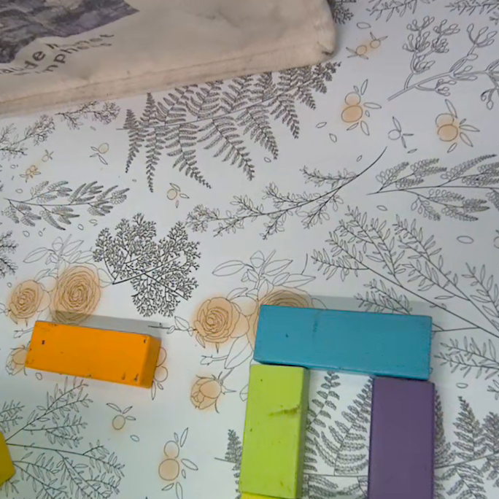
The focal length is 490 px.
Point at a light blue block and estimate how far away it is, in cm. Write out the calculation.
Position in the image: (306, 336)
Edges: (256, 332), (430, 348)
Apparent size = sqrt((430 - 256)^2 + (348 - 332)^2) = 175 px
True size: about 8.8 cm
Depth = focal length * true size / apparent size = 490 * 8.8 / 175 = 24.6 cm
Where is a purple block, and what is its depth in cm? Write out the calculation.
Position in the image: (403, 400)
Edges: (370, 453), (433, 454)
Apparent size = sqrt((433 - 370)^2 + (454 - 453)^2) = 63 px
True size: about 2.8 cm
Depth = focal length * true size / apparent size = 490 * 2.8 / 63 = 21.8 cm
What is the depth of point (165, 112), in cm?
35.2
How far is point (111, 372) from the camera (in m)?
0.288
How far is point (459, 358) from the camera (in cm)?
24.3
